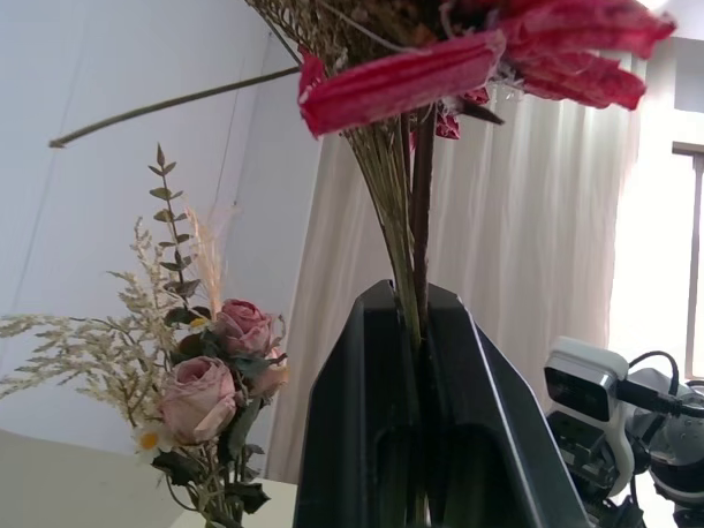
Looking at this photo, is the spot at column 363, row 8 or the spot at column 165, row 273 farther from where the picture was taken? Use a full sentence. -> Comparing the spot at column 165, row 273 and the spot at column 363, row 8, the more distant object is the spot at column 165, row 273.
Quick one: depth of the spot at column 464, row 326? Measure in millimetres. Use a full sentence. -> Relative to the camera, the spot at column 464, row 326 sits at a depth of 70 mm.
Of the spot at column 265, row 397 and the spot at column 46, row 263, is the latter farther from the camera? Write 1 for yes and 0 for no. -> 1
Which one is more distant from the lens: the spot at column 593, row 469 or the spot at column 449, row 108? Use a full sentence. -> From the camera's viewpoint, the farther of the spot at column 593, row 469 and the spot at column 449, row 108 is the spot at column 593, row 469.
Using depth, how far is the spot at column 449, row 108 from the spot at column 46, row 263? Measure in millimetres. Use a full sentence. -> The spot at column 449, row 108 and the spot at column 46, row 263 sit about 976 mm from each other.
